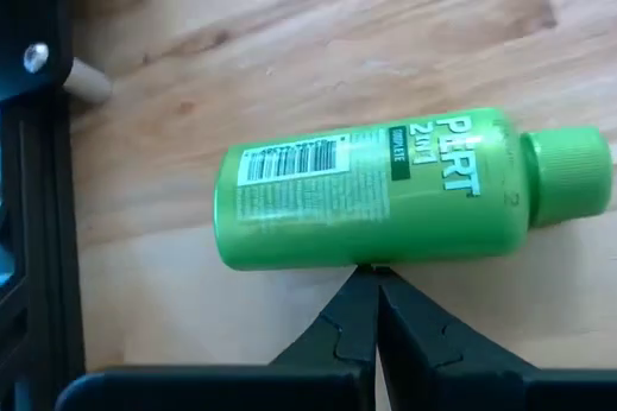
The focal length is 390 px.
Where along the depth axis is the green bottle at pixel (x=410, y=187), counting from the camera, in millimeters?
I'd estimate 86 millimeters.
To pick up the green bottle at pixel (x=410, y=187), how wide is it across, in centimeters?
Around 3.4 centimeters, I'd say.
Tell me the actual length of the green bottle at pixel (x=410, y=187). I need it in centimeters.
That's around 9.4 centimeters.
